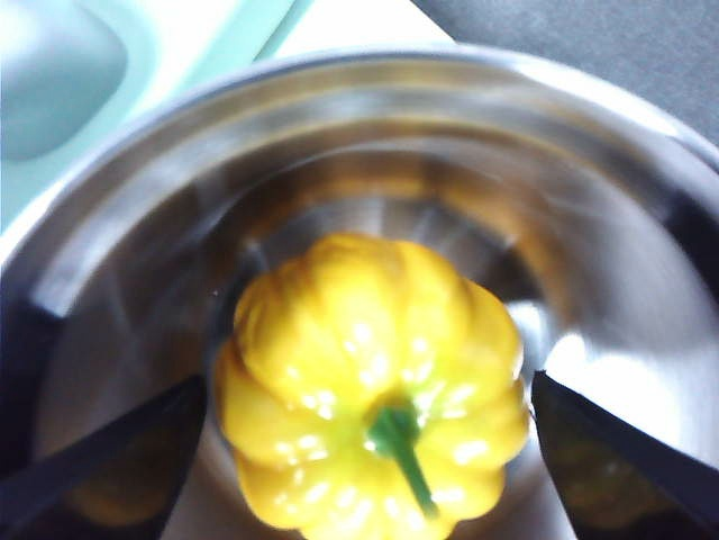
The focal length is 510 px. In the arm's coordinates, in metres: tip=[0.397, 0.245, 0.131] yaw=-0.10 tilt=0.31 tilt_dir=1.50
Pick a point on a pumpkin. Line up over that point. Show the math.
Pumpkin: at (373, 437)
Going straight down, the gripper lands at: (372, 390)
Offset right in the picture ≈ -0.001 m
Offset up in the picture ≈ -0.004 m
Picture right, in the arm's axes = (cos(yaw), sin(yaw)) = (cos(-0.10), sin(-0.10)) = (0.995, -0.100)
Picture up, in the arm's axes = (-sin(yaw), cos(yaw)) = (0.100, 0.995)
Move = offset right · picture right + offset up · picture up = -0.001 · (0.995, -0.100) + (-0.004) · (0.100, 0.995) = (-0.001, -0.004) m
Goal = tip + move = (0.397, 0.245) + (-0.001, -0.004) = (0.396, 0.241) m
Distance to move = √((-0.001)² + (-0.004)²) = 0.004 m
Lined up before moving (within 0.02 m)? 0.004 < 0.02, so yes
